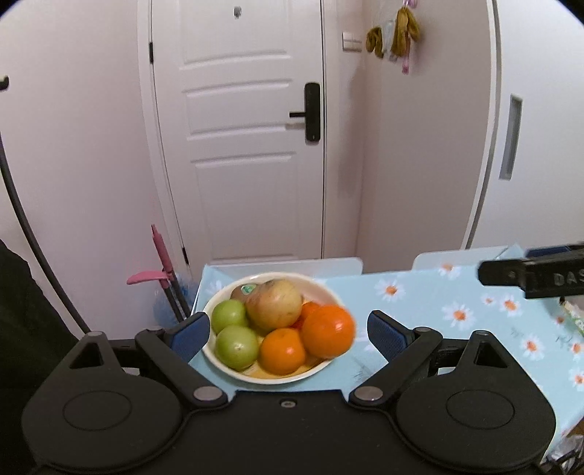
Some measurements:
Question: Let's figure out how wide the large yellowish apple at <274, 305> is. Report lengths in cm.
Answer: The large yellowish apple at <274, 305> is approximately 7.6cm in width.

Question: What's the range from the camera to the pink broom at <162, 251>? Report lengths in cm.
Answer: The range from the camera to the pink broom at <162, 251> is 53.5cm.

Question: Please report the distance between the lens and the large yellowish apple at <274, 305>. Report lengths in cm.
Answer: The distance between the lens and the large yellowish apple at <274, 305> is 32.4cm.

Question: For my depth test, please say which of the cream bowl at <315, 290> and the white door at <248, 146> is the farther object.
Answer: Given the cream bowl at <315, 290> and the white door at <248, 146>, the farther one from the lens is the white door.

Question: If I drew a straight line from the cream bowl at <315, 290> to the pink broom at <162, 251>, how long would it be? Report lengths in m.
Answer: The distance separating the cream bowl at <315, 290> and the pink broom at <162, 251> is roughly 0.336m.

